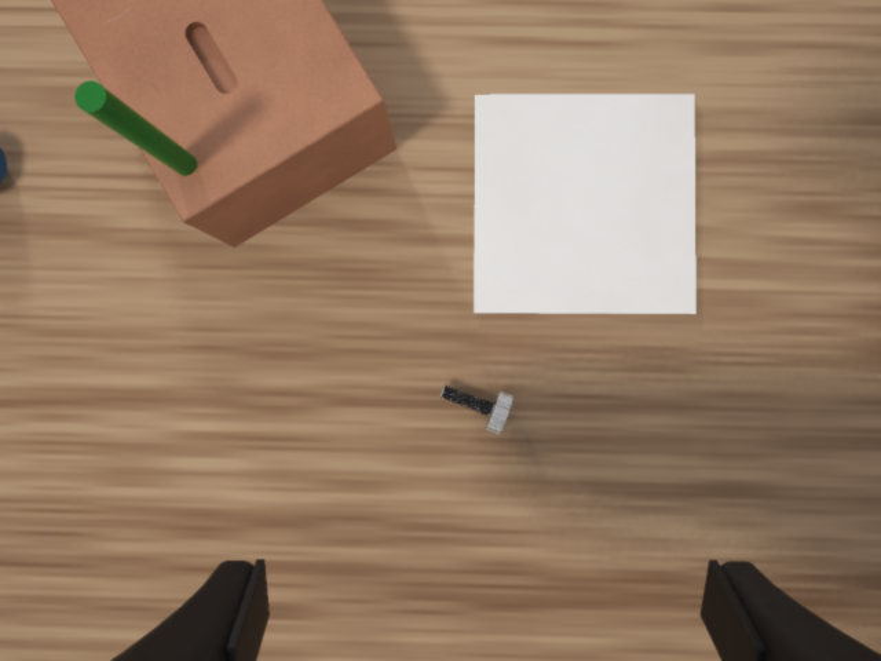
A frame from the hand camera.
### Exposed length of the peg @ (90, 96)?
0.057 m

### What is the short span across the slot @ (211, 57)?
0.007 m

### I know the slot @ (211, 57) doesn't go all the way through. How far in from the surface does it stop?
0.004 m

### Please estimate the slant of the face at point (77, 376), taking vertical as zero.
90 deg

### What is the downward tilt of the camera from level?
88 deg

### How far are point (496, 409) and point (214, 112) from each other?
0.129 m

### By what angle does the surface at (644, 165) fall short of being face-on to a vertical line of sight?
0 deg

